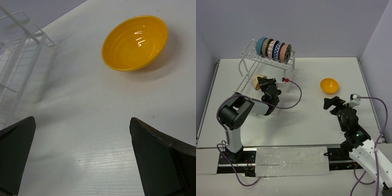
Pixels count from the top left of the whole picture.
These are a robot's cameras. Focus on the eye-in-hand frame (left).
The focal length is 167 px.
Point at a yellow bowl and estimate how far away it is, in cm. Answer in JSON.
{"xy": [134, 42], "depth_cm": 35.3}
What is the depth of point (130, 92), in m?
0.335
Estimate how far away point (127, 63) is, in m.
0.349
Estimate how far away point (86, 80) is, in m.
0.409
